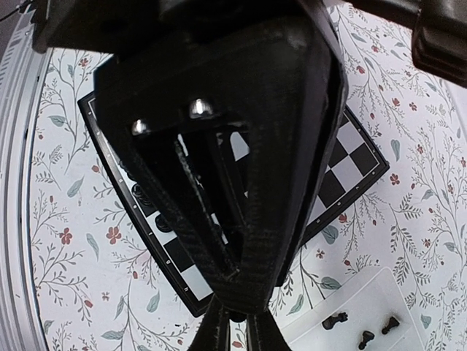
Is the black pawn located at 392,323 on the gripper's right or left side? right
Compute the distance along the gripper's forward axis from the finger tips to the black pawn located at 392,323. 64 mm
From the end effector's own viewpoint, up or down to point at the black pawn located at 392,323? down
